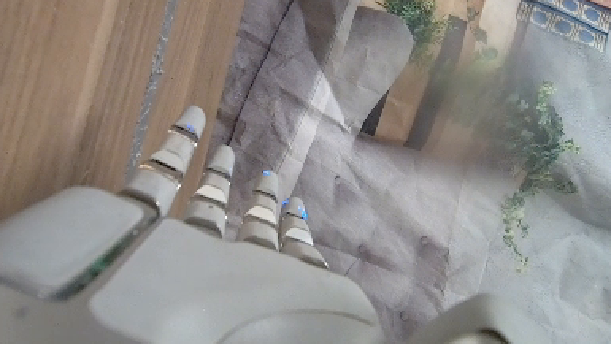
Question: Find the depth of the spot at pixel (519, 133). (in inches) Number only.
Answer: 21.2

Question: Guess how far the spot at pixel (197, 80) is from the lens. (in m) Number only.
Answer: 0.373

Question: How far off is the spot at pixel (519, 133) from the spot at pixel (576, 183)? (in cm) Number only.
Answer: 11.1

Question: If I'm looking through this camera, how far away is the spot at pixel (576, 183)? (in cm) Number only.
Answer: 55.1

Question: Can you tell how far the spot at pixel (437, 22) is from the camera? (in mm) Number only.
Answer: 526

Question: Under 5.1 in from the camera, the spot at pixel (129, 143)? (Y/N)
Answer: N.

